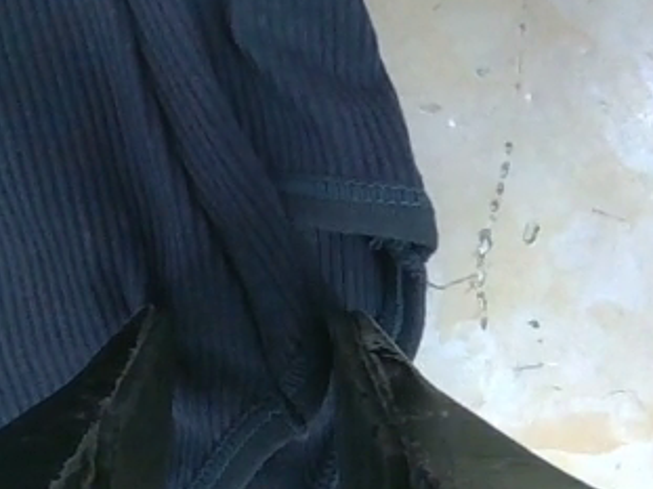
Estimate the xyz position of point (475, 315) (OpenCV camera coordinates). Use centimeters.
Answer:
(2.5, 1.2, 15.9)

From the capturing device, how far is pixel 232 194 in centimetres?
13.9

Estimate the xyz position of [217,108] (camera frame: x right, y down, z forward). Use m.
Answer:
(-0.017, -0.021, 0.136)

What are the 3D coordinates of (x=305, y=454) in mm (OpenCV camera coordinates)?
(-4, 35, 155)

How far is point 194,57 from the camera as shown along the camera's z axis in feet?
0.441

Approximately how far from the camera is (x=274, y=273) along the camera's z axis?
14.3 cm

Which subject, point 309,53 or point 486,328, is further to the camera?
point 486,328

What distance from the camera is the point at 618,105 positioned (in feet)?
0.494

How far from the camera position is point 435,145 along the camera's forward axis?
15.2cm

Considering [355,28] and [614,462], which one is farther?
[614,462]

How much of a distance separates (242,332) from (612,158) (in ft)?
0.220

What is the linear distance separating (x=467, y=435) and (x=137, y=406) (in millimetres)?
37

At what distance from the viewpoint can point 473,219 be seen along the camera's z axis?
0.508 ft

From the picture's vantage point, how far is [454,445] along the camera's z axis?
91 millimetres

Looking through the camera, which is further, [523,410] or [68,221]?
[523,410]

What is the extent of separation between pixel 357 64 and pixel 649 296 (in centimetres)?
6.5

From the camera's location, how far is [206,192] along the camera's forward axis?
0.139 meters

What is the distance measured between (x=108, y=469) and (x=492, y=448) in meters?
0.037

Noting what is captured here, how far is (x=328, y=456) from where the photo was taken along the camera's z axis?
0.157 metres

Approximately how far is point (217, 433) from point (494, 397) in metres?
0.049
